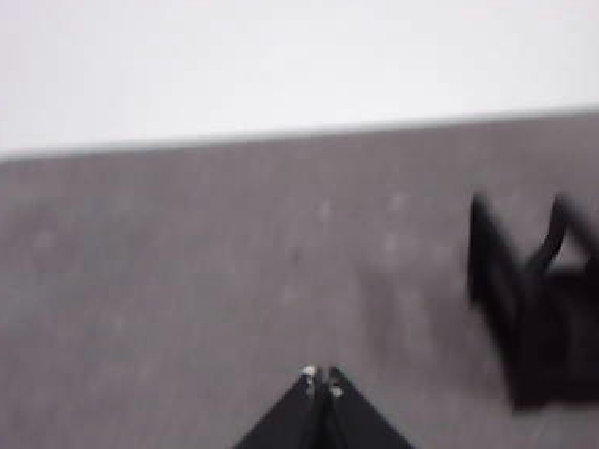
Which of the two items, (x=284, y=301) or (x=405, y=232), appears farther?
(x=405, y=232)

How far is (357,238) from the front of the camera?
0.577m

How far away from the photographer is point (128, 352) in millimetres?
462

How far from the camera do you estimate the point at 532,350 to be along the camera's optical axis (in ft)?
1.229

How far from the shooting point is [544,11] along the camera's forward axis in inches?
30.24

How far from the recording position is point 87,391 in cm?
43.1

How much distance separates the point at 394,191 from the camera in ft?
2.137

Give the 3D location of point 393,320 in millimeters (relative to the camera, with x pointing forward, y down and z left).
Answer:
(472, 64, -62)

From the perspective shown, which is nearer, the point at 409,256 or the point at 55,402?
the point at 55,402

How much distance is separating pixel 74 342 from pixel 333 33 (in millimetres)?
445

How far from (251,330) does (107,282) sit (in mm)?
133

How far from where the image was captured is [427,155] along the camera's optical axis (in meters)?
0.725

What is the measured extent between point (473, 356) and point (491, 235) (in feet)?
0.248

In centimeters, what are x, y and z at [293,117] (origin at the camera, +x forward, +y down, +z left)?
(80.5, -12.0, 0.6)

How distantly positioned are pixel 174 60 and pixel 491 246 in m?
0.463

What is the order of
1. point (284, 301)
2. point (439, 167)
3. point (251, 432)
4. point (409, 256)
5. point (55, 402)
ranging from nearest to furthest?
1. point (251, 432)
2. point (55, 402)
3. point (284, 301)
4. point (409, 256)
5. point (439, 167)

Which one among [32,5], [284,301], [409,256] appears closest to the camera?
[284,301]

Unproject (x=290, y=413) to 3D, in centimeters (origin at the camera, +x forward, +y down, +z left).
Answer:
(10.9, 2.9, 0.1)

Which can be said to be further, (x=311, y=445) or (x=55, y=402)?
(x=55, y=402)

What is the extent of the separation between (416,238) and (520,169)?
0.170m

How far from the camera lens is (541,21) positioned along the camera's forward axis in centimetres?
77.2

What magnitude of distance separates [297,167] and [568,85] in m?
0.333

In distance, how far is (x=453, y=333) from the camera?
455 millimetres
